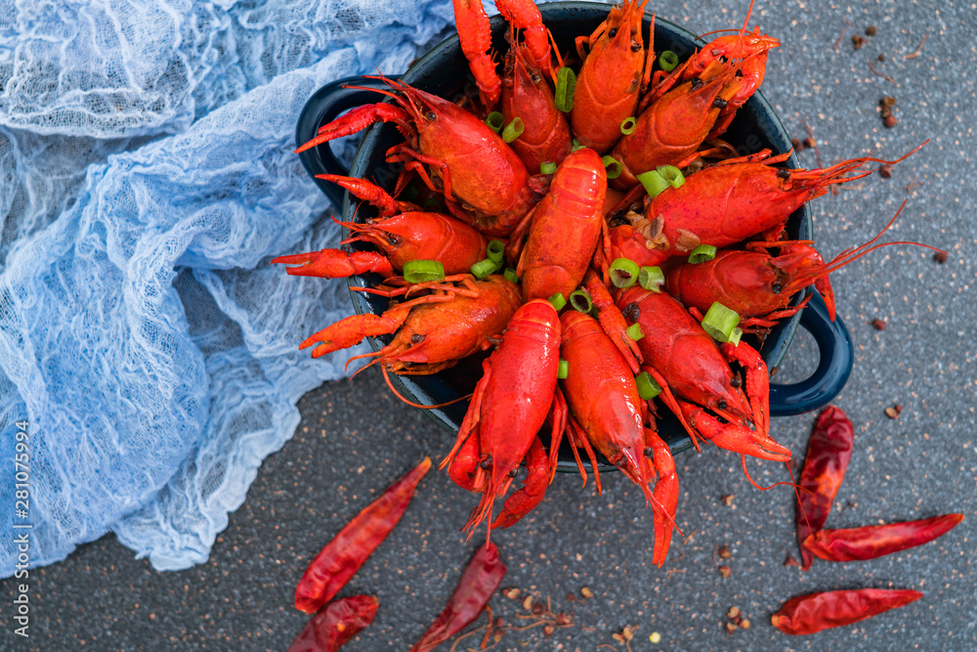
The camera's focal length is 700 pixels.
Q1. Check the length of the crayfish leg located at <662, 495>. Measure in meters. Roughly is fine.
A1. 0.05 metres

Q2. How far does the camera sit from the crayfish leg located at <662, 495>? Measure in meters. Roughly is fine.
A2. 0.25 metres

